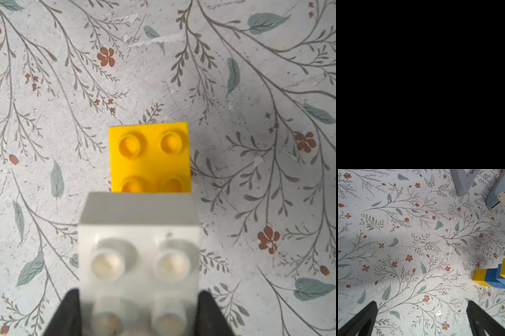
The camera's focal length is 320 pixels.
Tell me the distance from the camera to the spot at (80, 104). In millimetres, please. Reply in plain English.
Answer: Estimated at 230 mm.
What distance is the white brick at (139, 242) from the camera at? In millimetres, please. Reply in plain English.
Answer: It's 84 mm away.
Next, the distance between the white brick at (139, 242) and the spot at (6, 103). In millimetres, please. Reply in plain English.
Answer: About 191 mm.
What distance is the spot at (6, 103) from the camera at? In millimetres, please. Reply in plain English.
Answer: 224 mm from the camera.
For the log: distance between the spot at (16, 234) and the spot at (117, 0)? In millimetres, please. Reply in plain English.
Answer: 182 mm
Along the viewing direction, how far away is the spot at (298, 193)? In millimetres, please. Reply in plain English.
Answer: I'd estimate 258 mm.
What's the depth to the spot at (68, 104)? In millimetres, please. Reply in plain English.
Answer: The spot at (68, 104) sits about 229 mm away.
